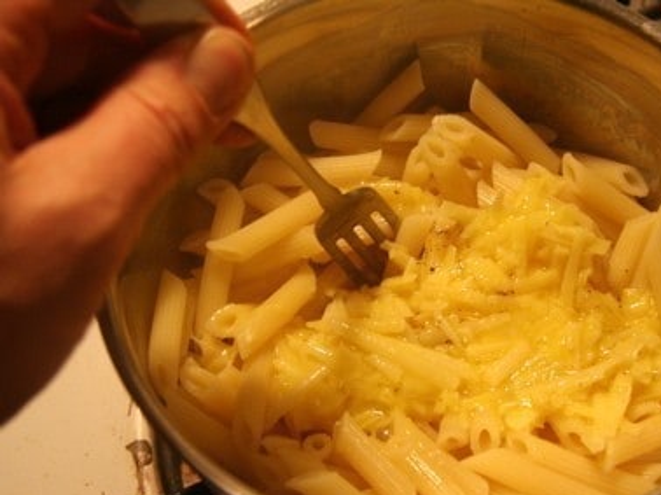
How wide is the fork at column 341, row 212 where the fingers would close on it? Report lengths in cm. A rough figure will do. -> My estimate is 2 cm.
